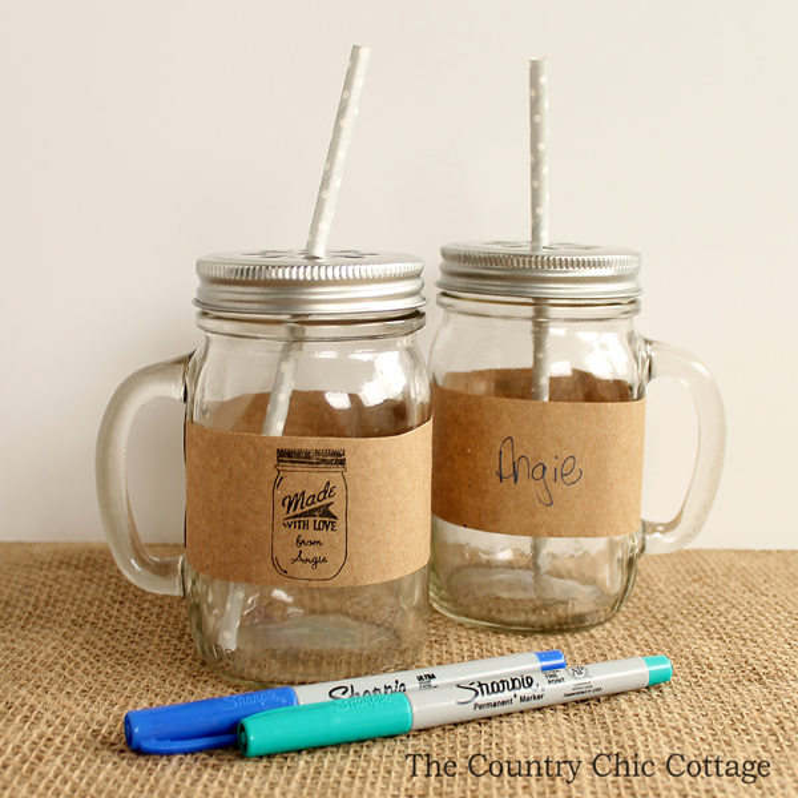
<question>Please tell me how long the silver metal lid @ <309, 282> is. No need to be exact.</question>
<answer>3 inches</answer>
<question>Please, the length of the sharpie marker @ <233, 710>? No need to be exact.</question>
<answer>5 inches</answer>
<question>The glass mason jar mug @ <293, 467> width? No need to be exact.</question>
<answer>4 inches</answer>
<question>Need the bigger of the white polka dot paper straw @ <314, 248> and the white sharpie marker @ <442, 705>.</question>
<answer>the white polka dot paper straw</answer>
